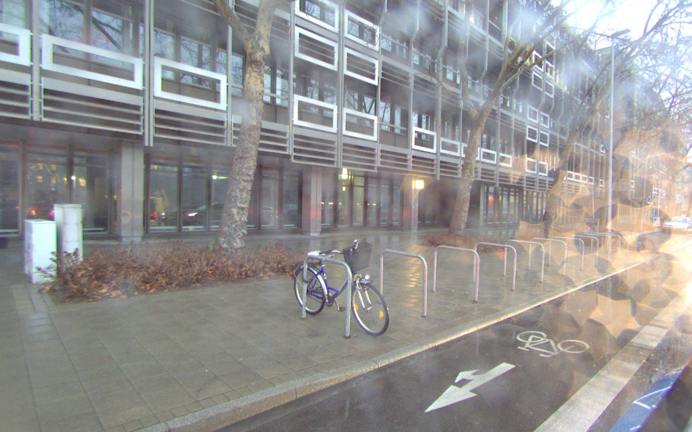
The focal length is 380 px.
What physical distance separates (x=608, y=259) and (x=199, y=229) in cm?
1545

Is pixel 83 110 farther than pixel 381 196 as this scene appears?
No

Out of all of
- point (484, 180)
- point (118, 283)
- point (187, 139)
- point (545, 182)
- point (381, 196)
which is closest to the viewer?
point (118, 283)

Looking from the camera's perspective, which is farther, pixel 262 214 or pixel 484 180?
pixel 484 180

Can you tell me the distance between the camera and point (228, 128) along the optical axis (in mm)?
12540

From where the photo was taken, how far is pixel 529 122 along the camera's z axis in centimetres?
2984

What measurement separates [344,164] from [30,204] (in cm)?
1165

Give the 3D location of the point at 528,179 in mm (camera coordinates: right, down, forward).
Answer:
(14483, -2765, 30334)

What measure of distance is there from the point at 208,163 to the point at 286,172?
5127 mm

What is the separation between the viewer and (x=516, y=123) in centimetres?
2820

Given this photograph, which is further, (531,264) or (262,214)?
(262,214)

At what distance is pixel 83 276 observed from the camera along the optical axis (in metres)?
6.57

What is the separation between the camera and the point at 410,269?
30.5ft

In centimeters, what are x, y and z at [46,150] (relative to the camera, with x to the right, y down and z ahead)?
(-1012, -213, 1272)

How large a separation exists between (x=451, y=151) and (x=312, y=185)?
9413 mm

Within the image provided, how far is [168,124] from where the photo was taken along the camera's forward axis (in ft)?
37.1

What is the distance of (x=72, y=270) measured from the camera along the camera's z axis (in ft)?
19.3

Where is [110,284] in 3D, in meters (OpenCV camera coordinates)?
(-3.83, 1.07, 6.13)

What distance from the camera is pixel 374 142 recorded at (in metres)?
17.5

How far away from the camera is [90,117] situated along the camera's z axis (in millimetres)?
10679

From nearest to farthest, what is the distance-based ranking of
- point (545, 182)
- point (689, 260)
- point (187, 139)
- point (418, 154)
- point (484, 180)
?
1. point (187, 139)
2. point (689, 260)
3. point (418, 154)
4. point (484, 180)
5. point (545, 182)

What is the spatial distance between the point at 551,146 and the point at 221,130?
29936 millimetres

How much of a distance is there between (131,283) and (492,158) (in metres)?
24.1
